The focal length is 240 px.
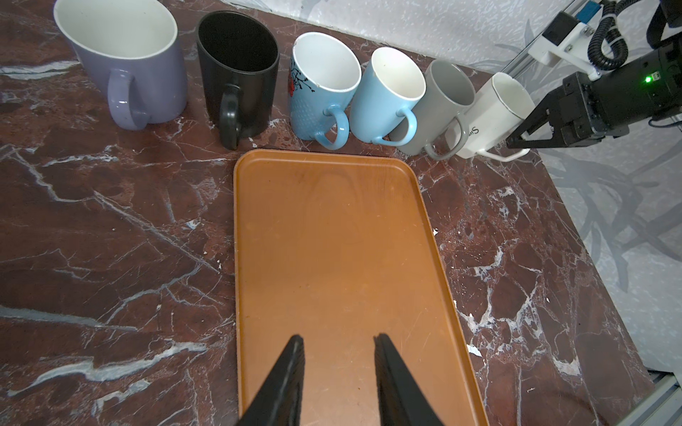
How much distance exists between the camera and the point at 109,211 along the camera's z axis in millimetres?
235

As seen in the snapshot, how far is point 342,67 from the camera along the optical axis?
0.299m

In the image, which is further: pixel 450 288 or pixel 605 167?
pixel 605 167

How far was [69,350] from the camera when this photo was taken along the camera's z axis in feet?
0.634

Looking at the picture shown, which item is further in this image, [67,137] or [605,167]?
[605,167]

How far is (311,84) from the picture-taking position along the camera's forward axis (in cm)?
25.3

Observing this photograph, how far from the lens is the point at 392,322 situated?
0.970 ft

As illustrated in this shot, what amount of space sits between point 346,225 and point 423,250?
12.3 cm

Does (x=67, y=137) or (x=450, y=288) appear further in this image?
(x=450, y=288)

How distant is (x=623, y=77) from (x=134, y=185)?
0.510 meters

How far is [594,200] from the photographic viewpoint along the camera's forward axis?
557mm

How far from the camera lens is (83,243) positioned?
8.65 inches

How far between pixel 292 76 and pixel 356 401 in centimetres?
33.3

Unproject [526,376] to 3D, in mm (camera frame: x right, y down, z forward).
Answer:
(269, 220, 343)

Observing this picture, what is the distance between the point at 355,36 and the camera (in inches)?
19.06

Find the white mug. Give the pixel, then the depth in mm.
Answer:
[494,110], 345 mm

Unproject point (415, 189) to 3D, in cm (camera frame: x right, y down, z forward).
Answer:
(12.1, -3.5, 38.3)

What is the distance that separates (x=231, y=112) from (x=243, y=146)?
7.8cm
